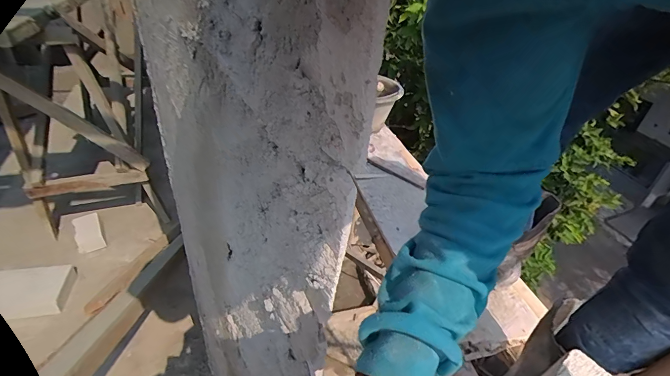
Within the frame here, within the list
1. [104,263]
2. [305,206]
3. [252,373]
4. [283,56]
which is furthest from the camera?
[104,263]

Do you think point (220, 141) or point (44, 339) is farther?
point (44, 339)

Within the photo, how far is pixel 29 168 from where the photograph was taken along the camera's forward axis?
1360 millimetres

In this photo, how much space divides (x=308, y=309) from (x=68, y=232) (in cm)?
162.9

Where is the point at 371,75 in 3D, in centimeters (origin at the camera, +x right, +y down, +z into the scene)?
(2.0, -6.3, 20.2)

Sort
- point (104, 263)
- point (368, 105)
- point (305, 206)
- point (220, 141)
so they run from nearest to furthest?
point (368, 105)
point (305, 206)
point (220, 141)
point (104, 263)

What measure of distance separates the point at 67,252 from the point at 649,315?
1.82 meters

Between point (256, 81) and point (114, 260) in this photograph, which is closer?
point (256, 81)

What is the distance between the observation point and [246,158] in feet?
1.29

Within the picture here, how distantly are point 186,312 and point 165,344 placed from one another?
162 mm

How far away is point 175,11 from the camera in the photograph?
42.2 cm

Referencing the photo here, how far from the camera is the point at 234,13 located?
12.26 inches

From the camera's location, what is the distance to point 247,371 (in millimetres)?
647

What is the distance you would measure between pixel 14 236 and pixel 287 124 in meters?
1.70

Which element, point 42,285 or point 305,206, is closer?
point 305,206

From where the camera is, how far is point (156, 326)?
1338 millimetres

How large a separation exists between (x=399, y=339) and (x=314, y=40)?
20.4cm

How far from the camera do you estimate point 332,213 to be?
0.27 meters

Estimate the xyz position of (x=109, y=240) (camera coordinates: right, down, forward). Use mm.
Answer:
(-1002, 232, 1606)

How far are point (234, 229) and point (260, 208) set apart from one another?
0.334ft

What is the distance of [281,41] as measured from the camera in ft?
0.87

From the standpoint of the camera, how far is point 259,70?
0.30 m

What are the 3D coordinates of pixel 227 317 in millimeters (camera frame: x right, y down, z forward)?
(-188, 227, 633)
